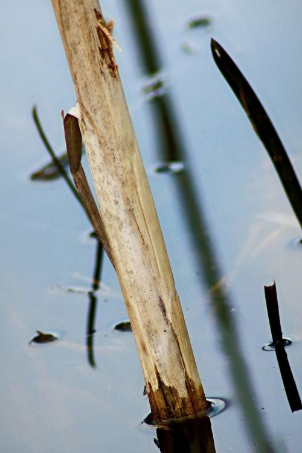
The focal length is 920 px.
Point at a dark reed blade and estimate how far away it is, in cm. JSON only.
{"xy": [81, 180], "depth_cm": 26.8}
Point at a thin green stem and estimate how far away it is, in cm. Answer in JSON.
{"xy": [52, 154], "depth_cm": 36.4}
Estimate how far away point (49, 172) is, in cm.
41.1
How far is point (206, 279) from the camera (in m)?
0.334
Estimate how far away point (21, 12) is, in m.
0.461
